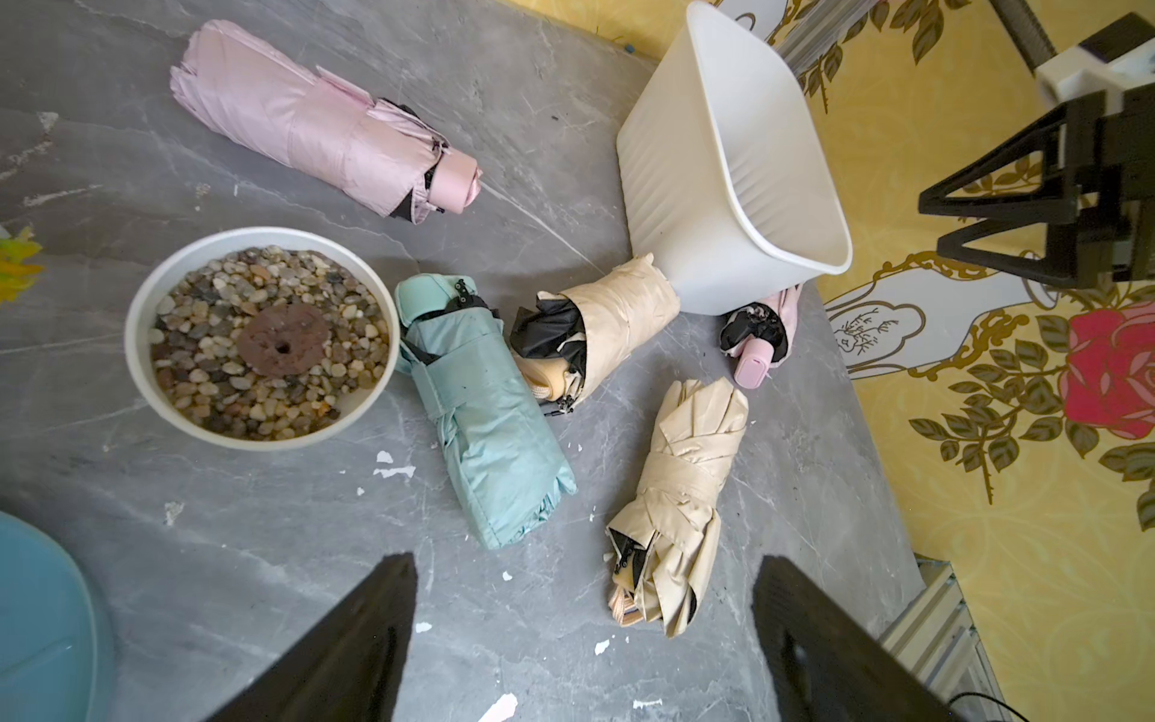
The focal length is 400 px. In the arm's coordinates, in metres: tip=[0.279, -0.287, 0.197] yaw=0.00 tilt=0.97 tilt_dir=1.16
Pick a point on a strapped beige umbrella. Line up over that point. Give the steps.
Strapped beige umbrella: pixel (663, 532)
Where the gripper would land: (425, 545)
Offset right in the image ≈ 0.150 m
Offset up in the image ≈ 0.006 m
Image right, in the arm's axes = (cos(yaw), sin(yaw)) = (cos(0.00), sin(0.00)) = (1.000, 0.000)
Image up, in the arm's axes = (-sin(yaw), cos(yaw)) = (0.000, 1.000)
Move = offset right · image right + offset up · image up = 0.150 · (1.000, 0.000) + 0.006 · (0.000, 1.000) = (0.150, 0.006) m
Target = tip + move = (0.279, -0.287) + (0.150, 0.006) = (0.429, -0.281) m
Length of the move = √(0.150² + 0.006²) = 0.150 m
Lined up before the move (within 0.02 m)? 0.150 ≥ 0.02, so no
